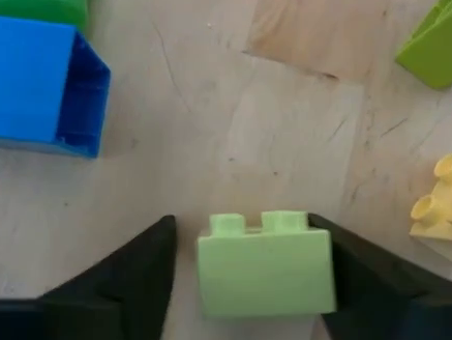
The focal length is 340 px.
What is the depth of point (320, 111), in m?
0.113
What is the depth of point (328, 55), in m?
0.115
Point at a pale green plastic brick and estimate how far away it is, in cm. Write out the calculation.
Position in the image: (265, 267)
Edges: (199, 267), (331, 260)
Span in the image = √((331 - 199)² + (267 - 260)²) = 132 px
True span ≈ 3.1 cm
Depth = focal length · true span / span in the image = 340 · 3.1 / 132 = 8.0 cm
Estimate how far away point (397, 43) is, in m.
0.116
